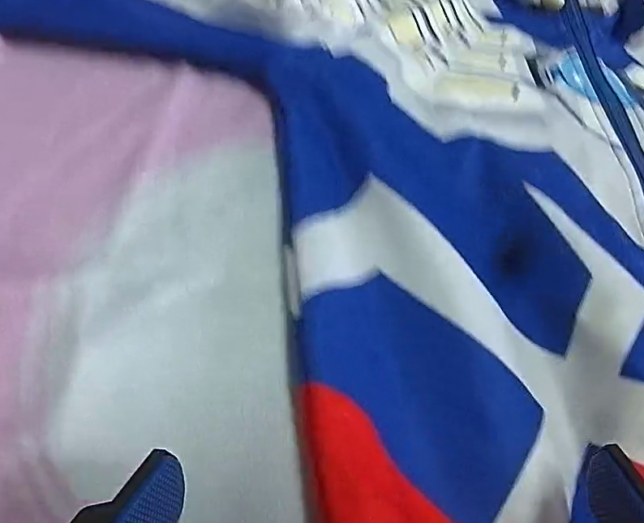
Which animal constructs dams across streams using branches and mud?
The beaver
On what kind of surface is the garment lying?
A pink and whitish fabric
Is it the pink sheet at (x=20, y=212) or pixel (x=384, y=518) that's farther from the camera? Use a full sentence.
Of the pink sheet at (x=20, y=212) and pixel (x=384, y=518), the camera is farther from the pink sheet at (x=20, y=212).
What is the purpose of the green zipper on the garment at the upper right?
The zipper on the garment is dark blue rather than green, and it serves to fasten the garment.
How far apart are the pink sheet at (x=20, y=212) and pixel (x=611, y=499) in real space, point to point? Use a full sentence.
Pixel (x=611, y=499) lies at a distance from the pink sheet at (x=20, y=212) of about 23.9 centimeters.
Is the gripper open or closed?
The gripper is open, with its two fingers held widely apart.
